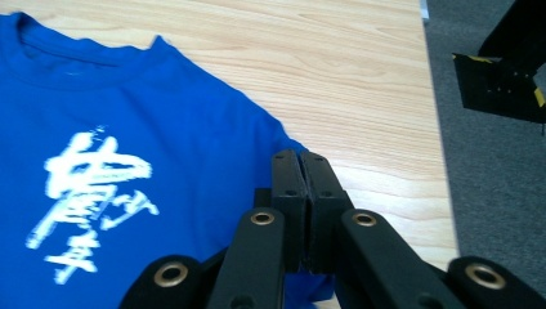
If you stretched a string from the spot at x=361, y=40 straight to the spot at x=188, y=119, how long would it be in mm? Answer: ~171mm
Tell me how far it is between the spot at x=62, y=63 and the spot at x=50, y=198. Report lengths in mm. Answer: ~118mm
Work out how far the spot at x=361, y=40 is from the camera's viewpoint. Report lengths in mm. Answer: ~254mm
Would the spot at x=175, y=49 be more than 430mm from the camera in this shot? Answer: No
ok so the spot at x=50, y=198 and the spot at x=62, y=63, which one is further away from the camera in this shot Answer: The spot at x=62, y=63
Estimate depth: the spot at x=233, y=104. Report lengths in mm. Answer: ~203mm
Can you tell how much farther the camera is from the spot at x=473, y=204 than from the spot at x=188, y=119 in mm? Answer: ~662mm
